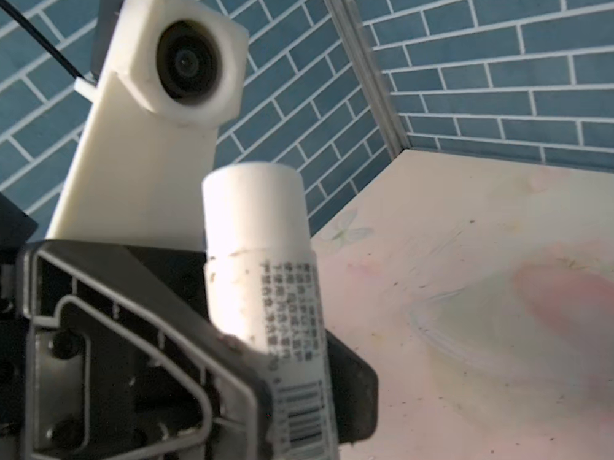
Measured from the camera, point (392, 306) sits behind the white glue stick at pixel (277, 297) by 44.2 cm.
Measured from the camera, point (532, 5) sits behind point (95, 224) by 36.2 cm.
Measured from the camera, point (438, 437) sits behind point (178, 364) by 28.0 cm.
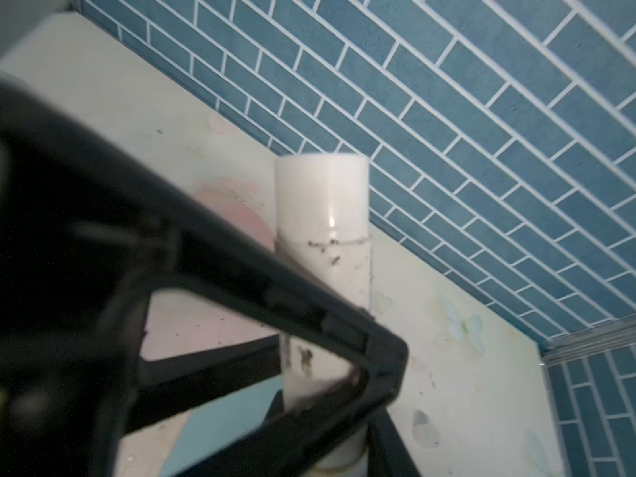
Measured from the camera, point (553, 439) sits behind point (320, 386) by 39.1 cm.
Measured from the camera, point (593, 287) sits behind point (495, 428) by 7.5 cm.
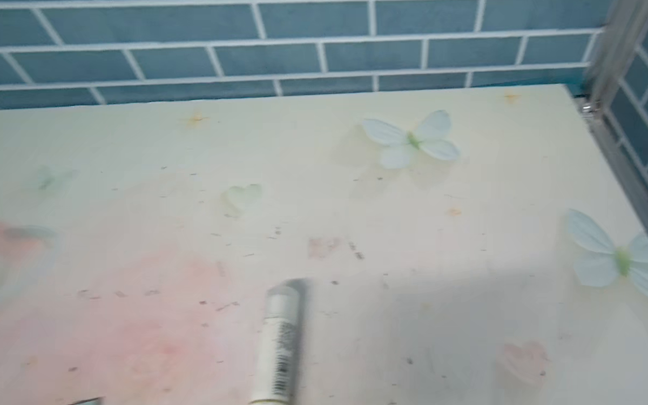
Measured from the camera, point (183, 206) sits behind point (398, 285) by 9.7 cm.
